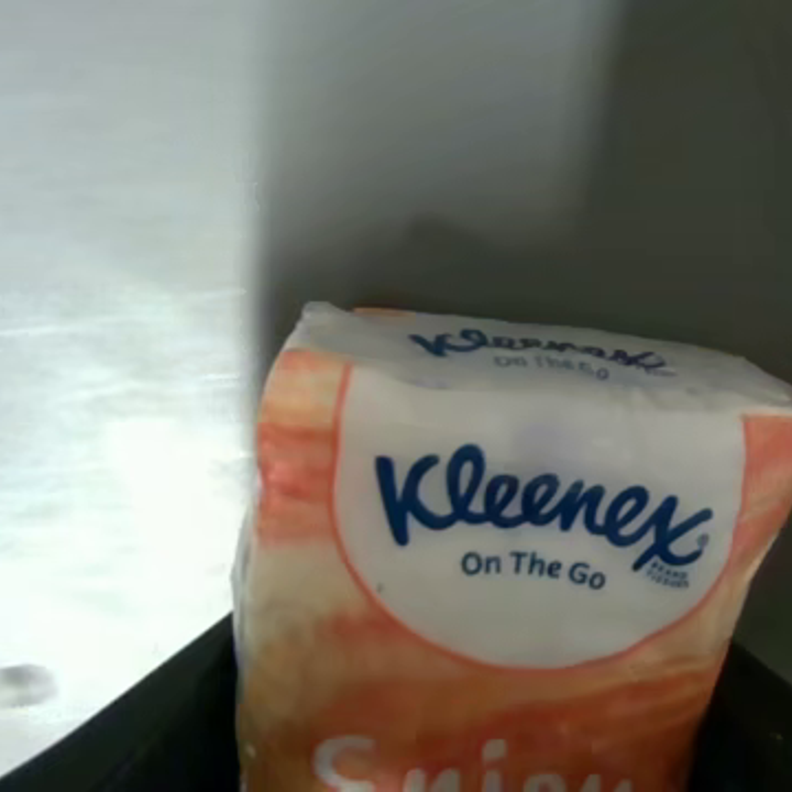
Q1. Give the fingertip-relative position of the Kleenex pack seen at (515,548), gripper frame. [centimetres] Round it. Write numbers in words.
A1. One centimetre to the right, then three centimetres up, then two centimetres back.

